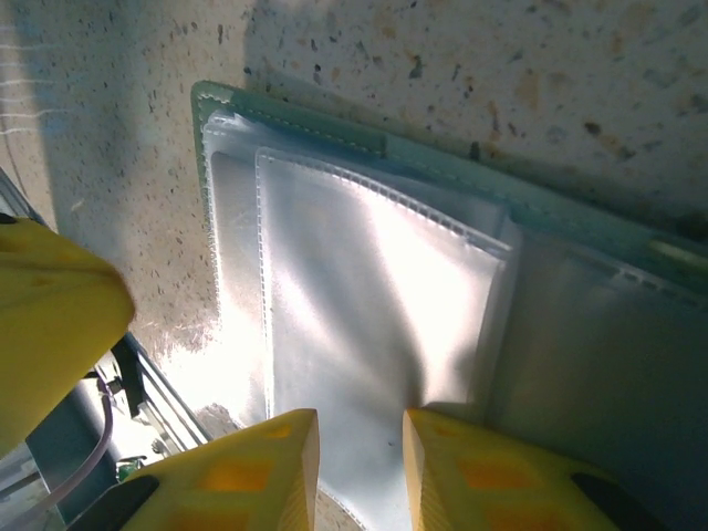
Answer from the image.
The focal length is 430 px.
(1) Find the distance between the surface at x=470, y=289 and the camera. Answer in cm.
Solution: 7.0
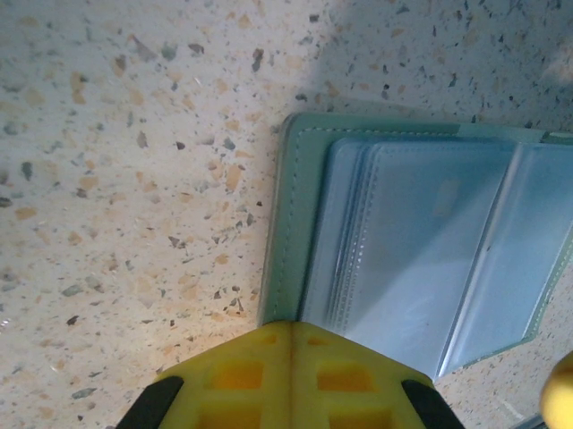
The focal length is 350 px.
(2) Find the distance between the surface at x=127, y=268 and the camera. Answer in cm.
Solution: 7.2
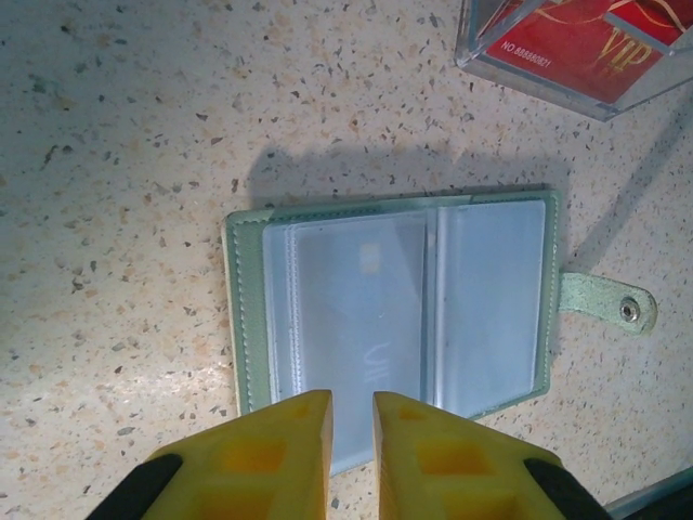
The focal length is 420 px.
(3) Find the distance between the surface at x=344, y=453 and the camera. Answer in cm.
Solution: 15.8
